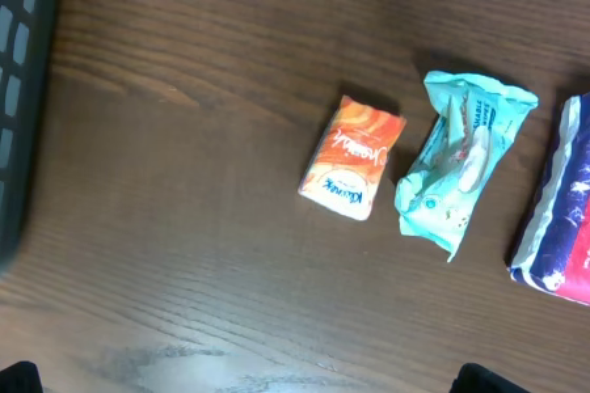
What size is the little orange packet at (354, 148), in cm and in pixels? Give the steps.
Actual size ≈ 7.2 cm
Edges: (331, 209), (371, 107)
Size in the image = √((371 − 331)² + (209 − 107)²) = 110 px
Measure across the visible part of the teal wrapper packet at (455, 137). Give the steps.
Actual size ≈ 11.7 cm
Edges: (402, 234), (488, 78)
Size in the image = √((488 − 402)² + (234 − 78)²) = 178 px
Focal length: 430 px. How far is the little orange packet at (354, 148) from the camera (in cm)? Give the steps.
Depth = focal length × actual size ÷ size in the image = 430 × 7.2 ÷ 110 = 28.1 cm
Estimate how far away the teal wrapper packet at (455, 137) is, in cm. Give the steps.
Depth = focal length × actual size ÷ size in the image = 430 × 11.7 ÷ 178 = 28.3 cm
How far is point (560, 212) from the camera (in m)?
0.262
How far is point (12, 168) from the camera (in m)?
0.303
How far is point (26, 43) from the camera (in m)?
0.291
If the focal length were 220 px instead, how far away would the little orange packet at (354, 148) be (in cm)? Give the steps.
Depth = focal length × actual size ÷ size in the image = 220 × 7.2 ÷ 110 = 14.4 cm
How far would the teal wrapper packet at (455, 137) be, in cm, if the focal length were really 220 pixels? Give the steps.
Depth = focal length × actual size ÷ size in the image = 220 × 11.7 ÷ 178 = 14.5 cm
